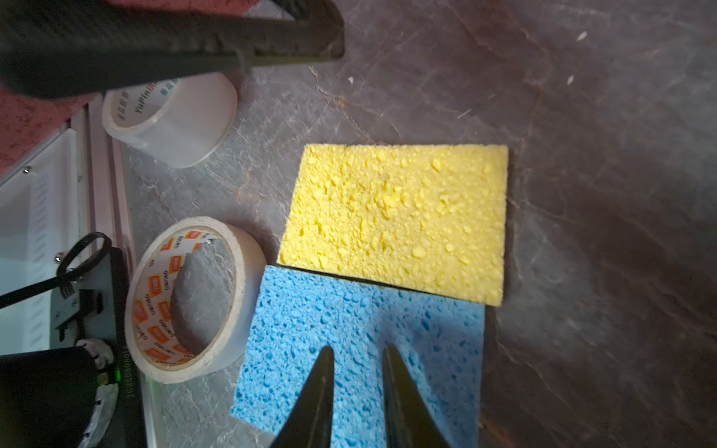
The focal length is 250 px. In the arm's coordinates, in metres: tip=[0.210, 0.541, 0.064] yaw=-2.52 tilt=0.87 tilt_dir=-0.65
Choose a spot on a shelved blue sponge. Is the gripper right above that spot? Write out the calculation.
Shelved blue sponge: pixel (314, 310)
Going straight down, the gripper lands at: (371, 350)
Offset right in the image ≈ -0.030 m
Offset up in the image ≈ 0.018 m
Image right, in the arm's axes = (cos(yaw), sin(yaw)) = (cos(-2.52), sin(-2.52)) = (-0.813, -0.582)
Image up, in the arm's axes = (-sin(yaw), cos(yaw)) = (0.582, -0.813)
Move = offset right × image right + offset up × image up = -0.030 × (-0.813, -0.582) + 0.018 × (0.582, -0.813) = (0.035, 0.003) m
Target = tip + move = (0.210, 0.541) + (0.035, 0.003) = (0.245, 0.544) m
Distance to move = √(0.035² + 0.003²) = 0.035 m
Lined up (within 0.02 m)? 0.035 ≥ 0.02, so no
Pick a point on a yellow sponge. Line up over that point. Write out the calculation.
Yellow sponge: pixel (397, 217)
Going straight down, the gripper lands at: (371, 350)
Offset right in the image ≈ 0.017 m
Offset up in the image ≈ 0.063 m
Image right, in the arm's axes = (cos(yaw), sin(yaw)) = (cos(-2.52), sin(-2.52)) = (-0.813, -0.582)
Image up, in the arm's axes = (-sin(yaw), cos(yaw)) = (0.582, -0.813)
Move = offset right × image right + offset up × image up = 0.017 × (-0.813, -0.582) + 0.063 × (0.582, -0.813) = (0.023, -0.061) m
Target = tip + move = (0.210, 0.541) + (0.023, -0.061) = (0.233, 0.480) m
Distance to move = √(0.023² + (-0.061)²) = 0.065 m
Already lined up (within 0.02 m)? 0.065 ≥ 0.02, so no
